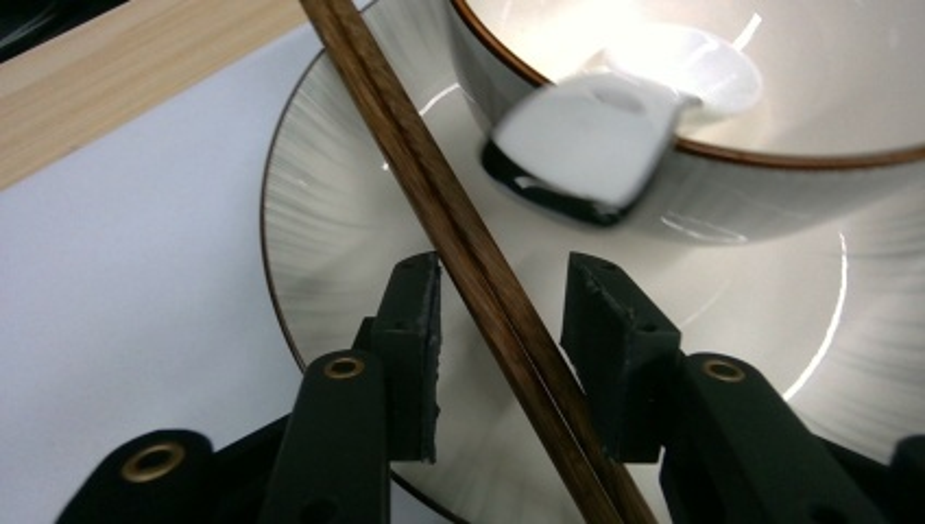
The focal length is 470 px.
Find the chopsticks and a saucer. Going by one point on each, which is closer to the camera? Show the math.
Chopsticks: at (459, 234), depth ~ 9.4 cm
Saucer: at (328, 197), depth ~ 13.2 cm
Compare the depths: 9.4 < 13.2
Closer: chopsticks
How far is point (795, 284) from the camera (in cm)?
12.8
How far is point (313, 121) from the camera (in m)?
0.13
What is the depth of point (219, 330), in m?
0.14
